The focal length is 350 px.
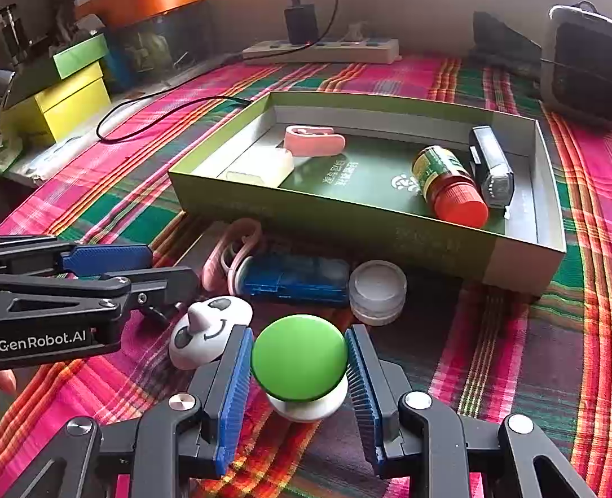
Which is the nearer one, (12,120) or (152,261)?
(152,261)

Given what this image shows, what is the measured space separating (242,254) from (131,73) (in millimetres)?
624

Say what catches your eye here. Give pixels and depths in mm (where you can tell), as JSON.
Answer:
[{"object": "clear round jar", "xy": [378, 293]}, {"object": "open green box", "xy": [354, 231], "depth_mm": 180}, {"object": "pink clip", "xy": [315, 140], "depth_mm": 247}, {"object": "blue case", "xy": [298, 279], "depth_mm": 169}, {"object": "red-capped bottle", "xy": [450, 186], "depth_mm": 179}, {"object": "green-topped white knob", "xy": [300, 366], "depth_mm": 111}]

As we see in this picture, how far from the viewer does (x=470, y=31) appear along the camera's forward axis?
43.5 cm

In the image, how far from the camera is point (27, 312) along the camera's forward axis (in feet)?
0.28

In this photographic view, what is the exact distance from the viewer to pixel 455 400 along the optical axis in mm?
129

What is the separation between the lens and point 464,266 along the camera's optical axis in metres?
0.16

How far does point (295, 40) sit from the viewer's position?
0.50 m

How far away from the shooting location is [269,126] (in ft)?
1.04

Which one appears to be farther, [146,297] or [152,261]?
[152,261]

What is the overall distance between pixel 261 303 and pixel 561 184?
0.790ft

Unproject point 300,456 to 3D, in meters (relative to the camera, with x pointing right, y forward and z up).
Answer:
(-0.001, 0.121, -0.083)

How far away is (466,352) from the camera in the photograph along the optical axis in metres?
0.14

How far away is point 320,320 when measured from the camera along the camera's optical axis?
12.1cm

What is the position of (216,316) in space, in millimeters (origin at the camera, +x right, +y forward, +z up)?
(-40, 149, -30)

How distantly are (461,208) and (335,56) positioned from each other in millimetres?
402

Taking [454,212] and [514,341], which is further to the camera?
[454,212]

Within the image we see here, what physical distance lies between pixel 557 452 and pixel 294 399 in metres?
0.08
